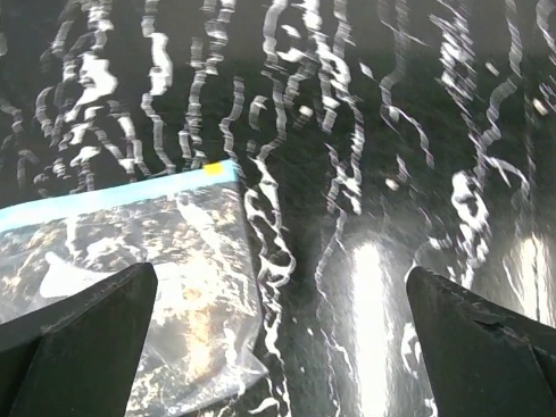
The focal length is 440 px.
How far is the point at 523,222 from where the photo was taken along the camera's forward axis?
1.133 feet

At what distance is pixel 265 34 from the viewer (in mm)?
368

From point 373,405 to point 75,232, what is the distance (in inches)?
10.70

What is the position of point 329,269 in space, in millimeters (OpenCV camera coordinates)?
(40, 48, 347)

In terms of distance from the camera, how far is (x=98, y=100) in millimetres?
367

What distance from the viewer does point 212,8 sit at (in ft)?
1.219

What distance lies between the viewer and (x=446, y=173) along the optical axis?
35.1 cm

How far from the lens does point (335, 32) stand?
0.366m

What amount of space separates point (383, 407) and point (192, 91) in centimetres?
29.3

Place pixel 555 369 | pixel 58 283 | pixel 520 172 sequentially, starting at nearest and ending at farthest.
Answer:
pixel 555 369
pixel 58 283
pixel 520 172

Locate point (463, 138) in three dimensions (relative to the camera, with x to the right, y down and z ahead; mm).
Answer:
(149, -56, 354)

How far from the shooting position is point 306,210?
352 mm

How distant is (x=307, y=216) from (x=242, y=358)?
0.122 meters

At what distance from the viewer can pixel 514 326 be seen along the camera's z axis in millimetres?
94

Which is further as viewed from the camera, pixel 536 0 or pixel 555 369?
pixel 536 0

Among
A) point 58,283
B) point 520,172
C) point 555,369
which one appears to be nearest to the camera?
point 555,369

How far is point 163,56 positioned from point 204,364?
250mm

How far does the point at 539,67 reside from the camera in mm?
357

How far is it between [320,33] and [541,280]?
26.6 centimetres

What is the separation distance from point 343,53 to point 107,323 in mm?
311

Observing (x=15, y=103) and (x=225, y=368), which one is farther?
(x=15, y=103)

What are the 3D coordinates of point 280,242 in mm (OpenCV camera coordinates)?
(2, 27, 351)
